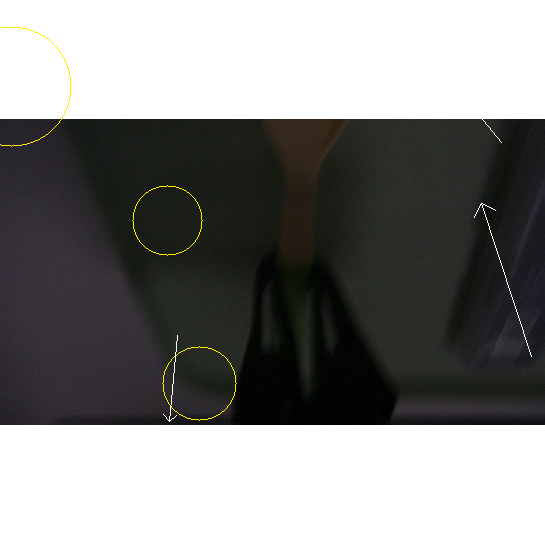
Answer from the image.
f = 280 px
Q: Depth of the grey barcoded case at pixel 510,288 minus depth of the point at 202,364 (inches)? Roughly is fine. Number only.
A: -2
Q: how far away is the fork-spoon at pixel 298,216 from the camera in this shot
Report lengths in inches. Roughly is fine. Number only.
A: 4
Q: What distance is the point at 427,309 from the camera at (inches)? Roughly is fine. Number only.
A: 5
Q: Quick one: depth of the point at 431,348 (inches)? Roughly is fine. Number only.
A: 6
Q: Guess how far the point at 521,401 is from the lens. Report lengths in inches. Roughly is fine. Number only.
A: 7
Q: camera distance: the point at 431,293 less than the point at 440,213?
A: Nope.
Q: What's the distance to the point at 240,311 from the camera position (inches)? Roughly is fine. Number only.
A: 5
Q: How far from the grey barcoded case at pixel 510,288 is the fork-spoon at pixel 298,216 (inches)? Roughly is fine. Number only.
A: 4
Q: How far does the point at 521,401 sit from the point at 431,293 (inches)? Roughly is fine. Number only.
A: 5
